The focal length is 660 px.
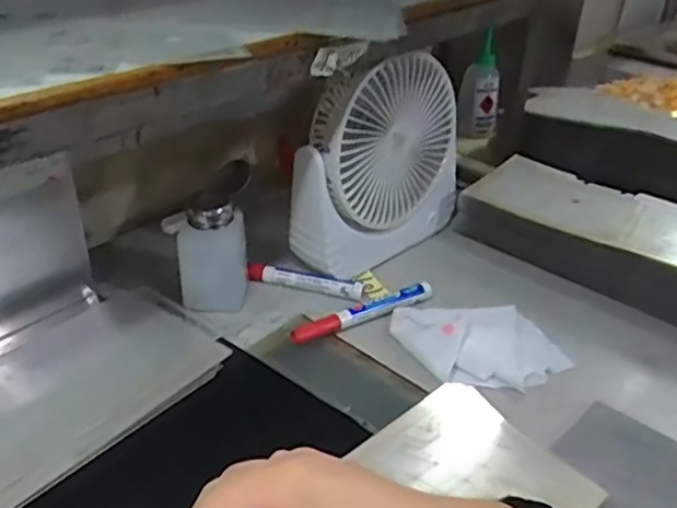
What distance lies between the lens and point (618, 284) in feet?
2.00

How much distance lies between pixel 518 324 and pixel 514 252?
0.428 feet

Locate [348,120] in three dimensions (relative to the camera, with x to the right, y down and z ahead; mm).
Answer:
(9, -116, 574)

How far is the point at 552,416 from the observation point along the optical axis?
0.50 m

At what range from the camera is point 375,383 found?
53.7cm

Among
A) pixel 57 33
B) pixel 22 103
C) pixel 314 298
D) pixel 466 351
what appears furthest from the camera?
pixel 314 298

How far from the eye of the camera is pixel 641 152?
2.602 feet

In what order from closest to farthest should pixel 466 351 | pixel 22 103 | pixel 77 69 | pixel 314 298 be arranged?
pixel 22 103
pixel 77 69
pixel 466 351
pixel 314 298

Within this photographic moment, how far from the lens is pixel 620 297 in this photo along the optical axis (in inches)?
24.39

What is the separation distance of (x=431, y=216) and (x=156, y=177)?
32.5 cm

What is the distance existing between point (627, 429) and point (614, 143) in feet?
1.46

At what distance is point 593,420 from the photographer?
480 mm

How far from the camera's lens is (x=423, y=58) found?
1.957ft

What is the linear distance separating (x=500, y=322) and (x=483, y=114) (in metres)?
0.53

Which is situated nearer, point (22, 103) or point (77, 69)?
point (22, 103)

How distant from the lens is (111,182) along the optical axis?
0.74m

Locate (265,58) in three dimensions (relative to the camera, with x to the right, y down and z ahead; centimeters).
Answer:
(-4.9, -13.1, 44.0)

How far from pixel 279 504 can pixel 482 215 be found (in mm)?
473

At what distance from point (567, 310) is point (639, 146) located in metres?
0.29

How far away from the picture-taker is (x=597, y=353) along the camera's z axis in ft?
1.84

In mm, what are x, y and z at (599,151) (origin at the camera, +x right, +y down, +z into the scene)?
(331, -129, 830)

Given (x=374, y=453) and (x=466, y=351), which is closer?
(x=374, y=453)
